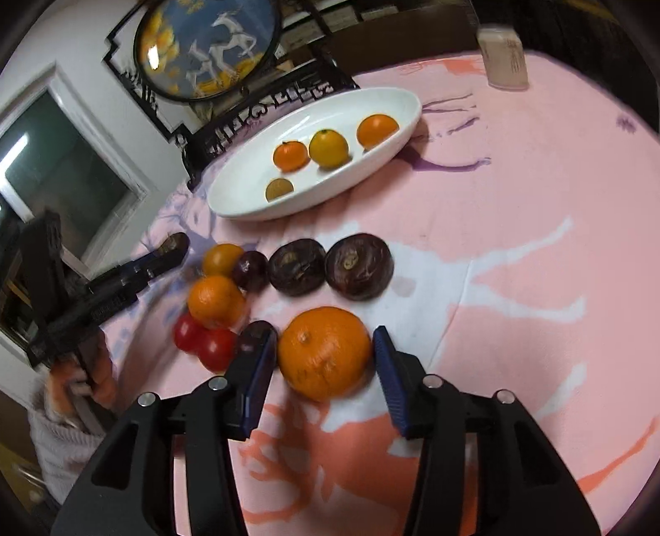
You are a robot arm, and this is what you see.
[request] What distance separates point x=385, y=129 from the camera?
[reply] 18.8 centimeters
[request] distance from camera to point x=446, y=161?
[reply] 18.2 centimeters
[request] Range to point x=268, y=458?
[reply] 10.7 centimeters
